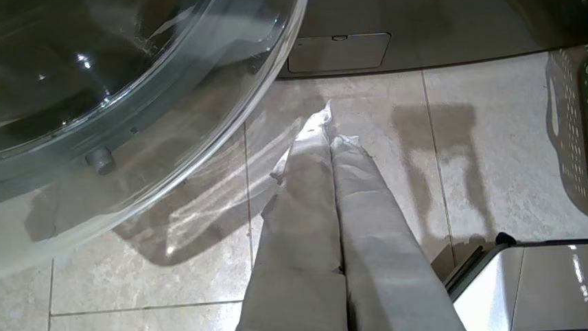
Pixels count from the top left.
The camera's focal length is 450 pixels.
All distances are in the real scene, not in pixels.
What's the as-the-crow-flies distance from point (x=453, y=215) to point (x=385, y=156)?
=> approx. 14.9 centimeters
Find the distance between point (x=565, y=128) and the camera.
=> approx. 78.6 centimeters
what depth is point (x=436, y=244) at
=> approx. 73.0 centimeters
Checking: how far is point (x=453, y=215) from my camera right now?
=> approx. 74.3 centimeters
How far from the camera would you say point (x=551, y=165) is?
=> approx. 76.8 centimeters
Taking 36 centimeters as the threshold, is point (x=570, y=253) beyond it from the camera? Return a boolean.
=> true
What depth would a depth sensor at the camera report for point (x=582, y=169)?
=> approx. 76.5 centimeters
